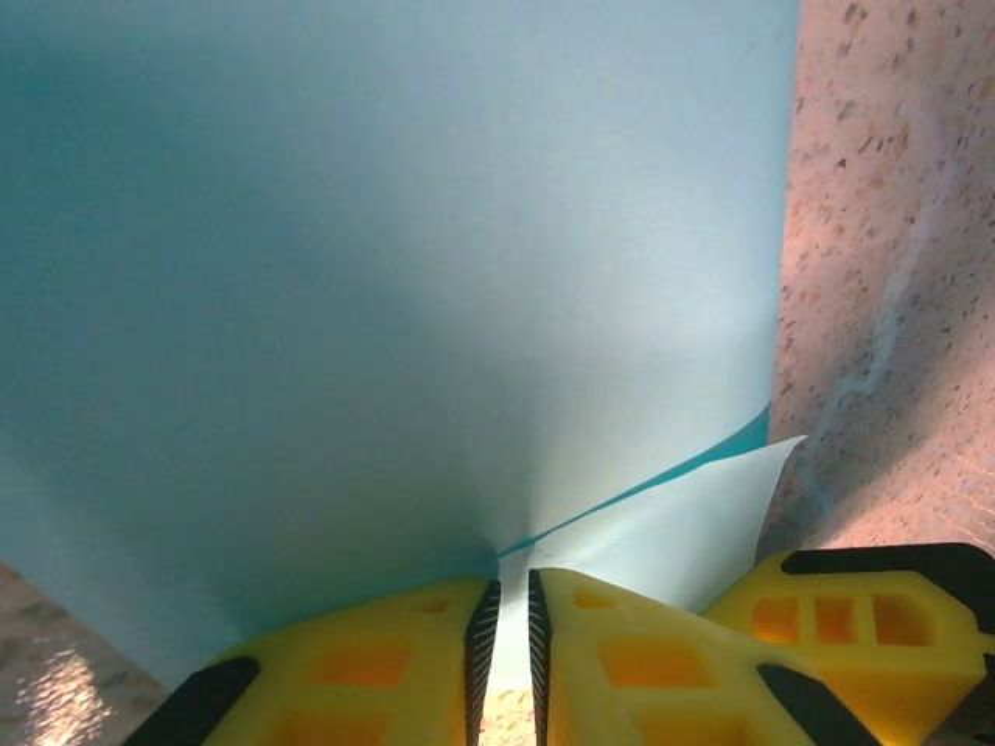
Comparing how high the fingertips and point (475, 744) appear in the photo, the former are higher.
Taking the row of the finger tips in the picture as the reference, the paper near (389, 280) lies above it.
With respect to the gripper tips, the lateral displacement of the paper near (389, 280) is 0.01 meters to the left.
